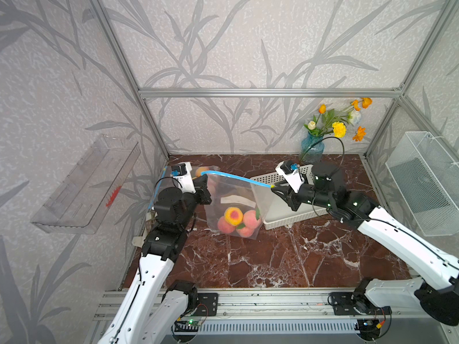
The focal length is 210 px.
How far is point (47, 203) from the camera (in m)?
0.566
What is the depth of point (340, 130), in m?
0.944
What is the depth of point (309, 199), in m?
0.580
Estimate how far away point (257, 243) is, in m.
0.895
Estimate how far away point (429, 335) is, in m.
0.698
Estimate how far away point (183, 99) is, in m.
1.008
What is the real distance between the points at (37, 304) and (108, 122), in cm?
59.2
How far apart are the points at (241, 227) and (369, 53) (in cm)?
87.8
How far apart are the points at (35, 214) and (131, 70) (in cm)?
63.7
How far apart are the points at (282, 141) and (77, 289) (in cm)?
105.3
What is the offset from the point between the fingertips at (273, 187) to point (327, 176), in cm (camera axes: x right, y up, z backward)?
11.5, 3.9, 18.4
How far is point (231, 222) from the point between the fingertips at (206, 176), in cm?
22.8
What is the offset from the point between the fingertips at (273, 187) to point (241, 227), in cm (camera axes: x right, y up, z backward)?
-11.5, -17.4, -17.3
